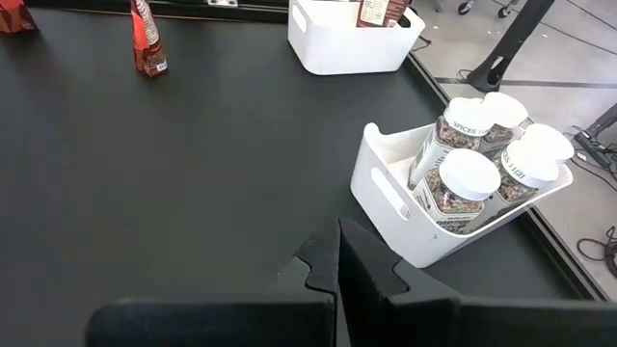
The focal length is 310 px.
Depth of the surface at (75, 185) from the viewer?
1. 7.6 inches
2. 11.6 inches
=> 2
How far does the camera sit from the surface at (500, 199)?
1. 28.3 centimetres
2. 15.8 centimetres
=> 1
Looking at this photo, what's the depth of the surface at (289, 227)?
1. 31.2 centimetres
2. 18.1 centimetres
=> 1
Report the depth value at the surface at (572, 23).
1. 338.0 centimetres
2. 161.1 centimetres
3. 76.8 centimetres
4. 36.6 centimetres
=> 1
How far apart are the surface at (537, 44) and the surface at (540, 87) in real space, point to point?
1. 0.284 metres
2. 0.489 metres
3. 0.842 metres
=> 3
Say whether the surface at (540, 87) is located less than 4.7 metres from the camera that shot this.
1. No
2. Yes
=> 2
